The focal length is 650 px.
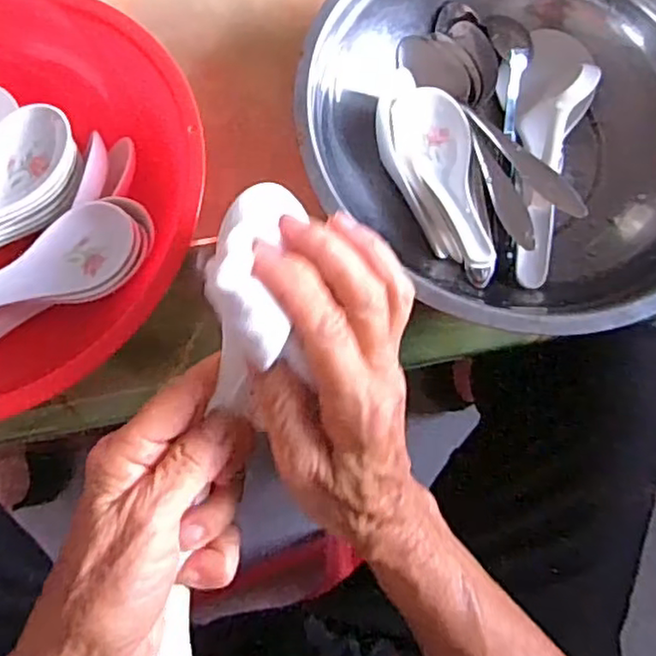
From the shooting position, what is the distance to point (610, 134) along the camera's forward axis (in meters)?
0.423

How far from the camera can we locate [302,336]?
0.268 meters

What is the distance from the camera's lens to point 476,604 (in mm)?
326

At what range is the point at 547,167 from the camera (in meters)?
0.387

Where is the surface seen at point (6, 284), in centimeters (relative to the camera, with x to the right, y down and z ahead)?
(-18.3, -3.0, 36.5)

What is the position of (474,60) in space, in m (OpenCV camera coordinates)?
(0.100, -0.186, 0.414)

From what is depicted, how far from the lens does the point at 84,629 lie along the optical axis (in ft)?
0.859

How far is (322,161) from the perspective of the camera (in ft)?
1.191

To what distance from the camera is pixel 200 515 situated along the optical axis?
1.018 feet

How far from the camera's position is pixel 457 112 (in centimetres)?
40.8

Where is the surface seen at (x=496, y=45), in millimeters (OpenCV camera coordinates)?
(116, -199, 419)

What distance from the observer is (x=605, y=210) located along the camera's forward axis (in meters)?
0.412
